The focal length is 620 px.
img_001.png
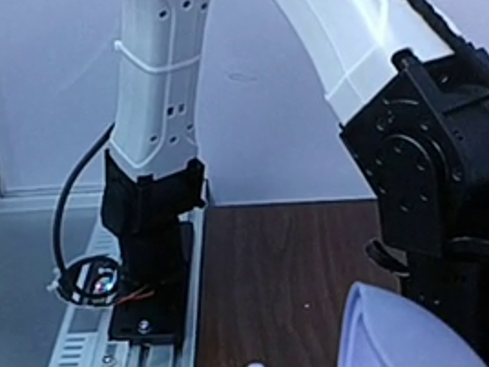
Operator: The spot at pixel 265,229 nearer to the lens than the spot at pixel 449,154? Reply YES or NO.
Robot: NO
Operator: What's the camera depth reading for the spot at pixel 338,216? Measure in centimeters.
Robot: 71.8
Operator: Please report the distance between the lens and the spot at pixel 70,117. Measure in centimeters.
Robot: 76.3
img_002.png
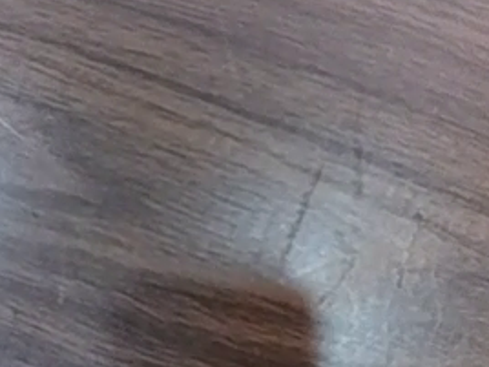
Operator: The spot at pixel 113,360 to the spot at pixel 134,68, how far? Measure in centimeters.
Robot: 5.3
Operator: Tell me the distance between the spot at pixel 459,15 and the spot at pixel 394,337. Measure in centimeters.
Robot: 6.4
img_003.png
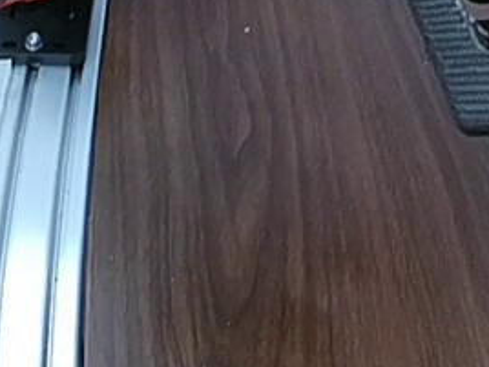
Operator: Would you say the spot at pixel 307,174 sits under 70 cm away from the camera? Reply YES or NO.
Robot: YES
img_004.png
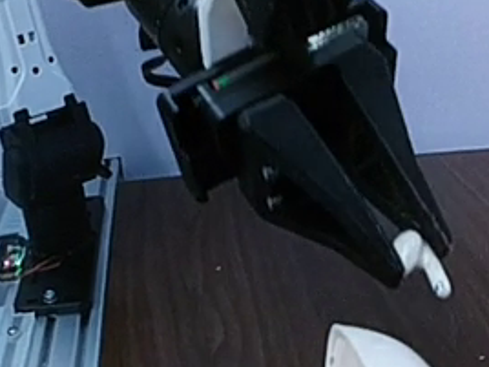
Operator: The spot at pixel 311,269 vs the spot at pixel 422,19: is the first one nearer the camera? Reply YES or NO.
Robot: YES
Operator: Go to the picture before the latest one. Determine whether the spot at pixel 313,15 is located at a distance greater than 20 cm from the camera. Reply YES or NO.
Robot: YES
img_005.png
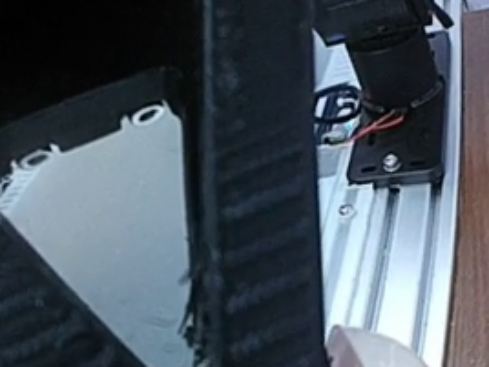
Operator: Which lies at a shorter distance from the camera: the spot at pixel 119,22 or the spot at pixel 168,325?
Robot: spot at pixel 119,22
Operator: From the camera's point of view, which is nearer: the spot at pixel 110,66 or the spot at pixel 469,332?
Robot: spot at pixel 110,66
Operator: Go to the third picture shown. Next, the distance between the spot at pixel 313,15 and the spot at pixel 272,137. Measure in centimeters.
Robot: 13.2
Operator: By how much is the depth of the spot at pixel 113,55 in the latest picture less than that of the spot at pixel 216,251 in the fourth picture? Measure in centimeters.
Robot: 52.0
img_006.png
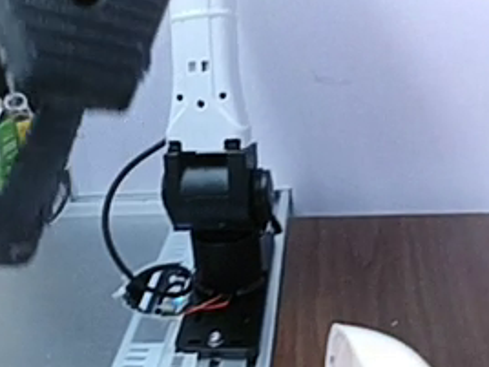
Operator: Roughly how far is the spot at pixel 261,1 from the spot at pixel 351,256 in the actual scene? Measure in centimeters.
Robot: 29.2
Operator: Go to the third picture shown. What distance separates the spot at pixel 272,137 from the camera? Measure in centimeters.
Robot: 39.3
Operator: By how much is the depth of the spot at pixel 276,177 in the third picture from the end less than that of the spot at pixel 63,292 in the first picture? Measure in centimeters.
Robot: 35.9
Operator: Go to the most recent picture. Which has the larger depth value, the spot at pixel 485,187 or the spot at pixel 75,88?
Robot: spot at pixel 485,187
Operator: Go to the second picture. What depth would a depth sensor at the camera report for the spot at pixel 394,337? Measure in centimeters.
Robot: 10.0
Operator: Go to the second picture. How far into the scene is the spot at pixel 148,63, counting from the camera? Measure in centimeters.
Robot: 11.4
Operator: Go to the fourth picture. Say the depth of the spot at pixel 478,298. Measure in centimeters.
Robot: 49.9
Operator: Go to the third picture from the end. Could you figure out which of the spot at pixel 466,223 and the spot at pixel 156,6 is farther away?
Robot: spot at pixel 466,223
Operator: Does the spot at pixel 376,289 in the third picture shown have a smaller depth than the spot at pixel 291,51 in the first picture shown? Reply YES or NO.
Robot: YES
